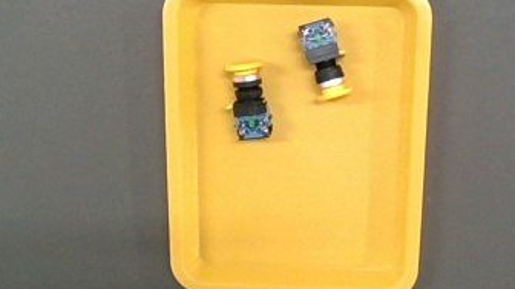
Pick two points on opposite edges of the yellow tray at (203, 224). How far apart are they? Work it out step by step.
Actual size ≈ 26.7 cm
Edges: (166, 137), (425, 142)
Apparent size = √((425 − 166)² + (142 − 137)²) = 259 px
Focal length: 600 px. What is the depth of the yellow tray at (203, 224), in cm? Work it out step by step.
Depth = focal length × actual size / apparent size = 600 × 26.7 / 259 = 61.9 cm
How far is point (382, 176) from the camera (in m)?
0.640
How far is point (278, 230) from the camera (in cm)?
65.8
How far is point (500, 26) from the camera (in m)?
0.604
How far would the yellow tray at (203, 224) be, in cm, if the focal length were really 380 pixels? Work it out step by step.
Depth = focal length × actual size / apparent size = 380 × 26.7 / 259 = 39.2 cm
